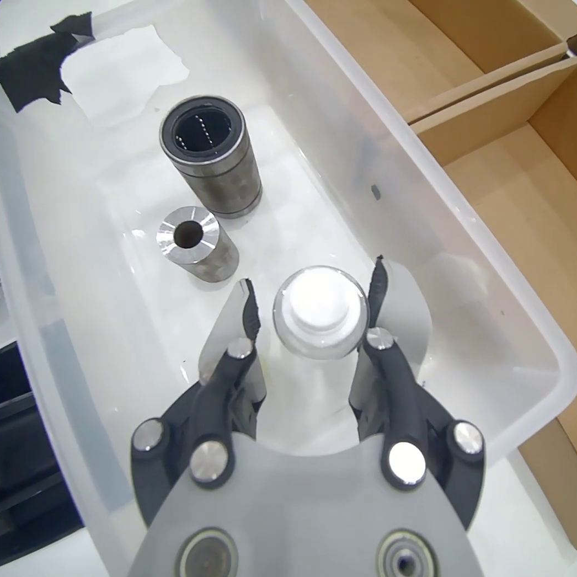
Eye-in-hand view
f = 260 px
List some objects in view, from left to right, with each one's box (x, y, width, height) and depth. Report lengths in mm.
- metal cylinder with hole: [157, 206, 82, 76], 167 mm
- metal cylinder with hole: [160, 96, 102, 122], 178 mm

